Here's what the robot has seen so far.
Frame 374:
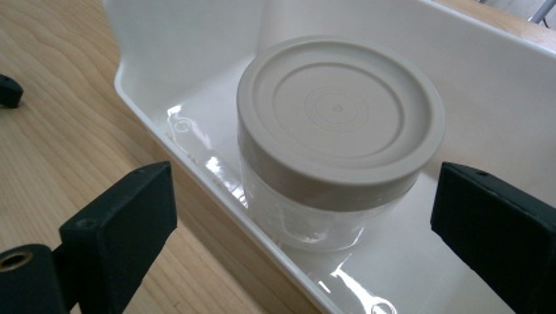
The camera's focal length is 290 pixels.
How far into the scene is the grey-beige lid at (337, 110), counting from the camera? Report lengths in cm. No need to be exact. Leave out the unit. 11
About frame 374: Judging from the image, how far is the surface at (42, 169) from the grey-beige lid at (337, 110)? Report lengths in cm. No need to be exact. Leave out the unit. 20
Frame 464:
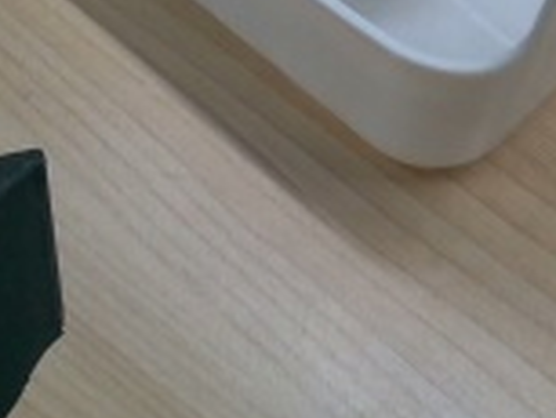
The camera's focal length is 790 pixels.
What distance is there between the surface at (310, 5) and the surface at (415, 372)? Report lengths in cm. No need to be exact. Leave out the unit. 8
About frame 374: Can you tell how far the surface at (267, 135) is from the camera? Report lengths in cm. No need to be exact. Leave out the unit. 10
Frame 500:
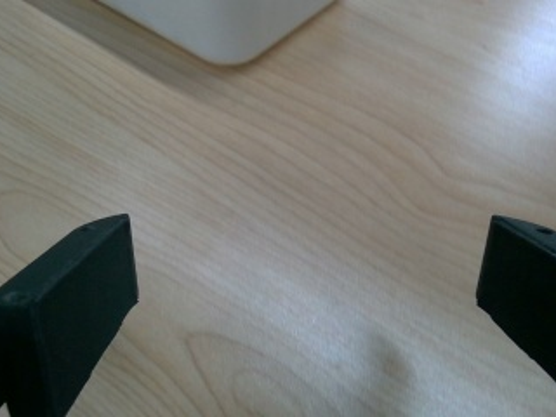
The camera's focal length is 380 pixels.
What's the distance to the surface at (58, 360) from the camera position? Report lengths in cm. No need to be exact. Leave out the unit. 6
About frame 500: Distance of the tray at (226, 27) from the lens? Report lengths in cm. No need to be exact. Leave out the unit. 17
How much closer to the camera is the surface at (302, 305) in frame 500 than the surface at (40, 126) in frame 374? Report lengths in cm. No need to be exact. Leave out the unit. 8
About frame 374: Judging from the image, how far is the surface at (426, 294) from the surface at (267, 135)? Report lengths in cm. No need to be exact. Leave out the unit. 13
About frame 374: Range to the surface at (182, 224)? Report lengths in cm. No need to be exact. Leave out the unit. 17
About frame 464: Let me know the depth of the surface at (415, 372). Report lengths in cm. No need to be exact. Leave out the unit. 17
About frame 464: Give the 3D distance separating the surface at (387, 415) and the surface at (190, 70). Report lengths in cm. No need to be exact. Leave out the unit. 11
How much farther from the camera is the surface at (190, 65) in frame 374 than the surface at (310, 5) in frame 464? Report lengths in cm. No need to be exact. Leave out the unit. 5
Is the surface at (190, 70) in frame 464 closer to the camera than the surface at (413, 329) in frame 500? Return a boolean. False
